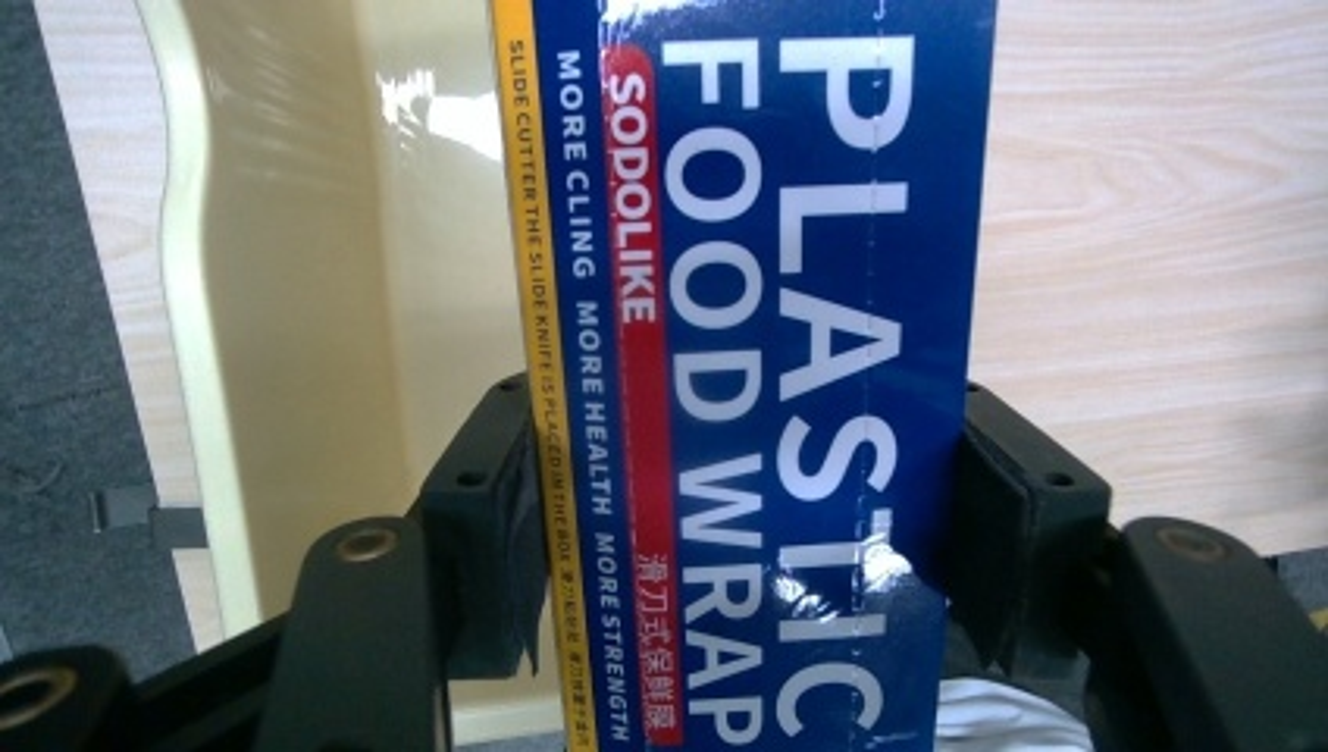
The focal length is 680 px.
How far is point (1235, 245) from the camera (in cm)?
39.4
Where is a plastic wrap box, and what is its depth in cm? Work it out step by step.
Position in the image: (768, 361)
Endpoints: (530, 375), (963, 375)
Size in pixels = 963 − 530 = 433 px
True size ≈ 5.2 cm
Depth = focal length × true size ÷ size in pixels = 680 × 5.2 ÷ 433 = 8.2 cm
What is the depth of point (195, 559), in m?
0.330
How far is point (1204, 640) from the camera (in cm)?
5.5
